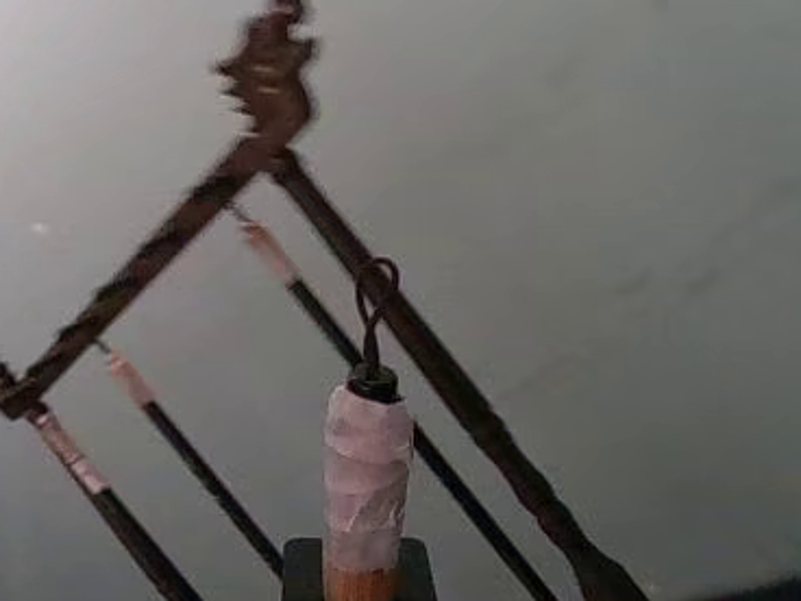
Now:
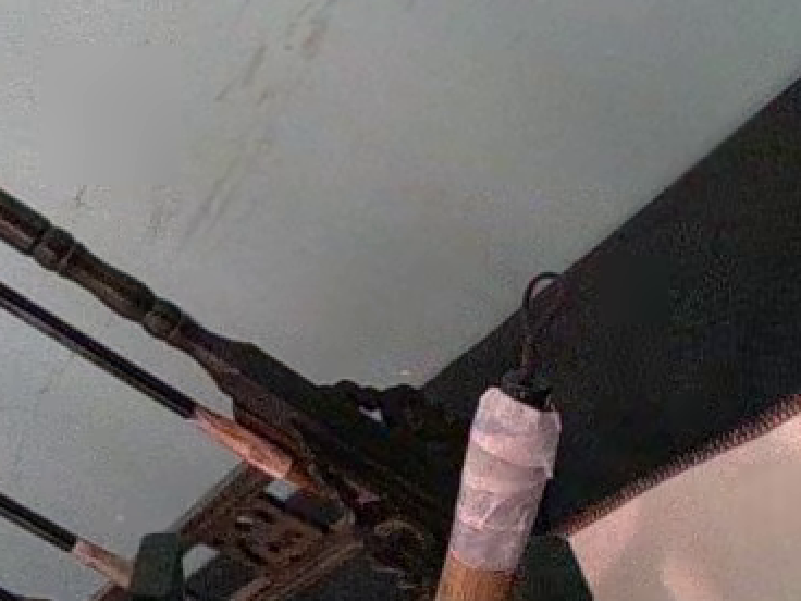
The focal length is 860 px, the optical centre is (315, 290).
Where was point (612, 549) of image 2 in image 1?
out of view
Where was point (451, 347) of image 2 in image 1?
[712, 583]
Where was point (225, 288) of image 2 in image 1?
hidden
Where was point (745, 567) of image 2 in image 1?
out of view
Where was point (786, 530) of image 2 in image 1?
out of view
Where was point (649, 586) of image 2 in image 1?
out of view
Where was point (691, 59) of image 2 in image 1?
out of view
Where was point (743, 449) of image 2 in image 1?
out of view
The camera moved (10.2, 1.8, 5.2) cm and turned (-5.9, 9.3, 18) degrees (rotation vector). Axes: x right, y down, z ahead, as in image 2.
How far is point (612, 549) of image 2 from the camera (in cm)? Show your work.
Same point in image 1: out of view, so can't triangulate
Depth ≈ 28.1 cm
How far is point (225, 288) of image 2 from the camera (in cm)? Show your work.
Same point in image 1: hidden, so can't triangulate
Depth ≈ 49.0 cm
